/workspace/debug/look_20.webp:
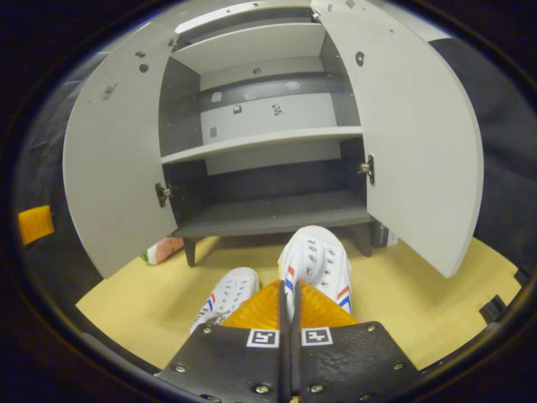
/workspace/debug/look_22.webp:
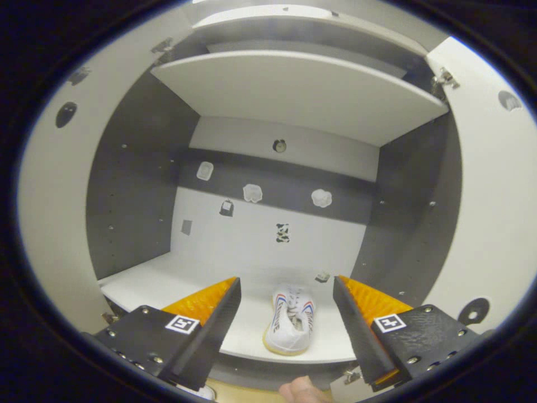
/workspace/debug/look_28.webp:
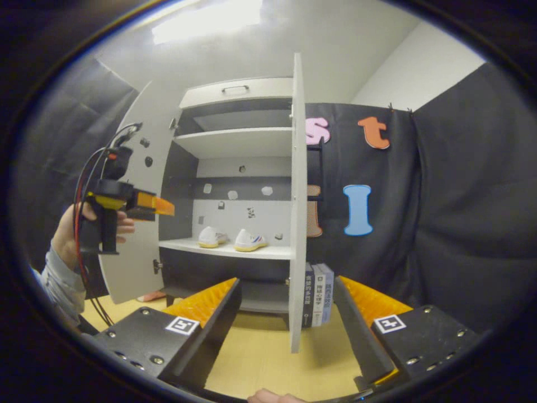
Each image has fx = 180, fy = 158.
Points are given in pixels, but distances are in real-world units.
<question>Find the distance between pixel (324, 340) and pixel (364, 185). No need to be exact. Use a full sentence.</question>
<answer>A straight line from pixel (324, 340) to pixel (364, 185) would be 891 mm long.</answer>
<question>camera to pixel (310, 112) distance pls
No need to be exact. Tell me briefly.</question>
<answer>The distance from the camera to pixel (310, 112) is 1078 mm.</answer>
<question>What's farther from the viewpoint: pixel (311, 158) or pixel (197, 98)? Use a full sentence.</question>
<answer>From the camera's viewpoint, the farther of pixel (311, 158) and pixel (197, 98) is pixel (311, 158).</answer>
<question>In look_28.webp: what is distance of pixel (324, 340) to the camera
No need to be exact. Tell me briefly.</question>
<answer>The distance between the lens and pixel (324, 340) is 406 mm.</answer>
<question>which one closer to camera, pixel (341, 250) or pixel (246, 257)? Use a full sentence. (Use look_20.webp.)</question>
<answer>Of pixel (341, 250) and pixel (246, 257), the shallower in depth is pixel (341, 250).</answer>
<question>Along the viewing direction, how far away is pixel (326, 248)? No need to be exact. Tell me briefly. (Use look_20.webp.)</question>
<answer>The camera sees pixel (326, 248) at a depth of 180 mm.</answer>
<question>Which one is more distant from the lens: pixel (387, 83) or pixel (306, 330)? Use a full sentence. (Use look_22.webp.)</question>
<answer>In terms of distance to the camera, between pixel (387, 83) and pixel (306, 330) the larger belongs to pixel (306, 330).</answer>
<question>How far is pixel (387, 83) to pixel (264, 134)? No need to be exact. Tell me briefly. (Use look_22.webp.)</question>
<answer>The estimated distance from pixel (264, 134) to pixel (387, 83) is 286 mm.</answer>
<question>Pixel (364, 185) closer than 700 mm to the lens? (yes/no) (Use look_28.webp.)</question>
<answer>No</answer>
